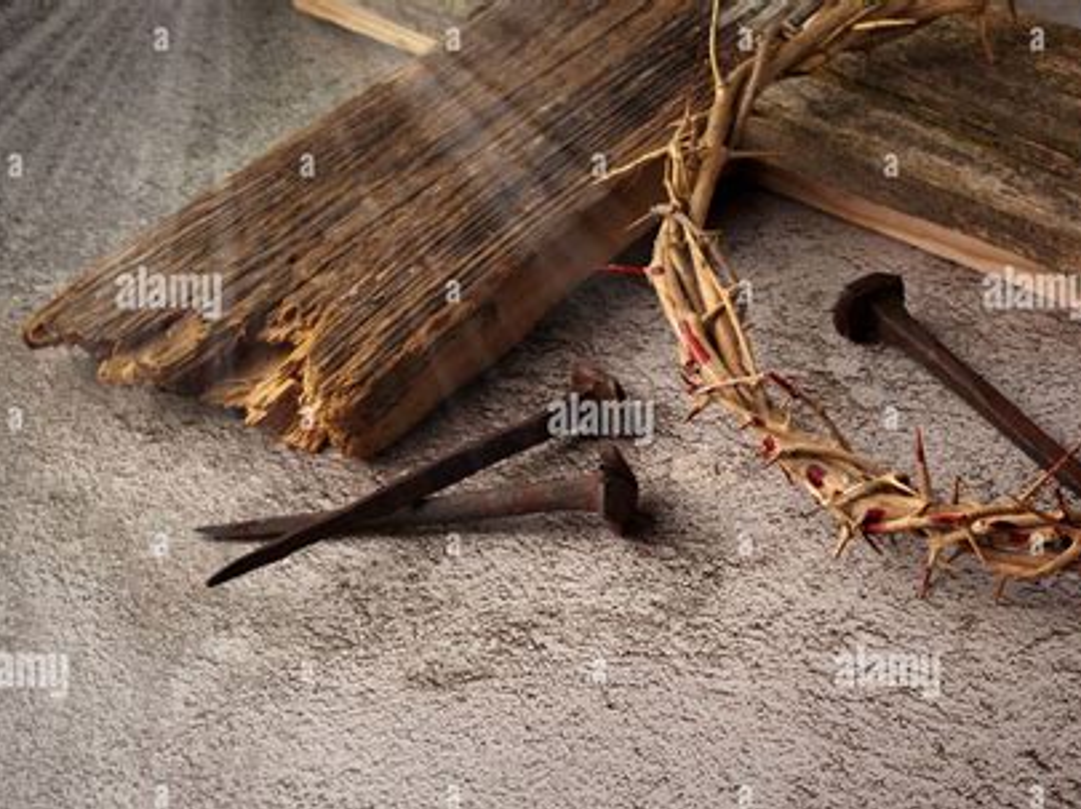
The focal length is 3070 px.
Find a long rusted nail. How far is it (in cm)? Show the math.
Position in the image: (481, 505)
Edge pixels: (204, 532), (636, 489)
Span in pixels = √((636 - 204)² + (532 - 489)²) = 434 px
True span ≈ 14.5 cm
Distance = focal length · true span / span in pixels = 3070 · 14.5 / 434 = 102.6 cm
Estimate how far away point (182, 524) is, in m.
1.049
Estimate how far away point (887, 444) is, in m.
1.073
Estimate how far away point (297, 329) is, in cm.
108.7
